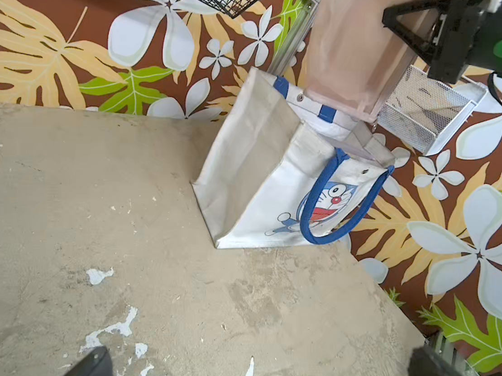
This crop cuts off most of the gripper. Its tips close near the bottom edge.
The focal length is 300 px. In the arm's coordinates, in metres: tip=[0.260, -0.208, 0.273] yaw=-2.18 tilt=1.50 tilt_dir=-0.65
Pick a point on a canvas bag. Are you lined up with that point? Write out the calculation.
Canvas bag: pixel (271, 162)
Where the gripper would land, going straight down: below the image
Error right in the image: about 0.065 m
Error up in the image: about 0.344 m
Image right, in the arm's axes = (cos(yaw), sin(yaw)) = (cos(-2.18), sin(-2.18)) = (-0.572, -0.820)
Image up, in the arm's axes = (-sin(yaw), cos(yaw)) = (0.820, -0.572)
Move = error right * image right + error up * image up = 0.065 * (-0.572, -0.820) + 0.344 * (0.820, -0.572) = (0.245, -0.250) m
Goal = tip + move = (0.260, -0.208) + (0.245, -0.250) = (0.505, -0.458) m
Distance to move = sqrt(0.245^2 + (-0.250)^2) = 0.350 m
Lined up (within 0.02 m)? 0.350 >= 0.02, so no
